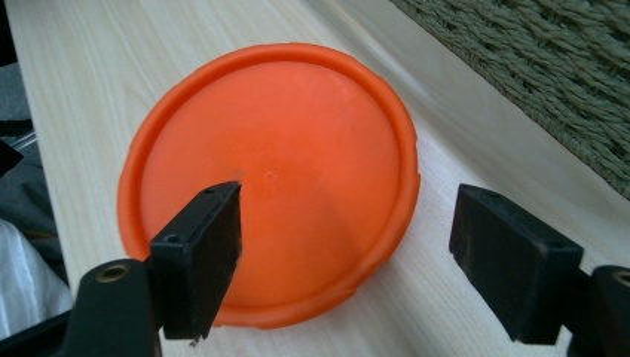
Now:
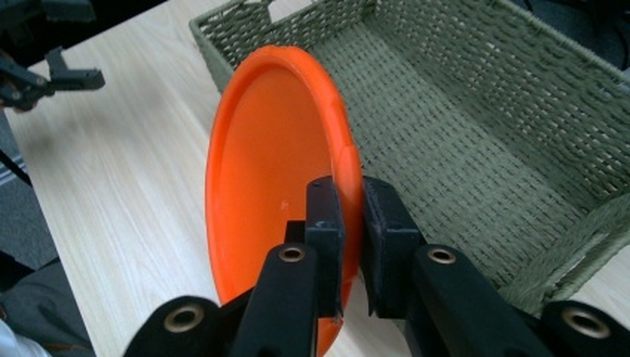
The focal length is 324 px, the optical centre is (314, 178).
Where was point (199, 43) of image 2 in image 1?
out of view
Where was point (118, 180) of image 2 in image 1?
[114, 1]
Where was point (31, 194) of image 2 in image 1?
hidden
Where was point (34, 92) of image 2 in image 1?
out of view
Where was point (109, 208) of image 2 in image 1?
[98, 33]
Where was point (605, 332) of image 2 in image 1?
on the gripper
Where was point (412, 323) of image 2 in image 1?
on the gripper
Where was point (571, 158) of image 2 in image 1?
out of view
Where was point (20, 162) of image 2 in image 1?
hidden
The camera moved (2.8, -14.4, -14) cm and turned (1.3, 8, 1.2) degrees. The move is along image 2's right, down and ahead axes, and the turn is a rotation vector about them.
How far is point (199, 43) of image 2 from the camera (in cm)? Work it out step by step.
Match in image 1: out of view, so can't triangulate
Estimated depth ≈ 32.7 cm
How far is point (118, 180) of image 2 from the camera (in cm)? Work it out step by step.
Match in image 1: (114, 1)
Lens distortion: small
Without the rotation = (114, 1) rotated by (-1.3, -8, -1.2) degrees = (44, -3)
Parallax in y = -3 - 180 = -183 px
Pixels from centre = -3 - 178 = -181 px
Depth = (focal length * move down - pixels from centre * move ahead) / parallax = (324 * (-14.4) - (-181) * (-14)) / (-183) = (-4665.6 - 2534) / (-183) = -7199.6 / (-183) = 39.3 cm
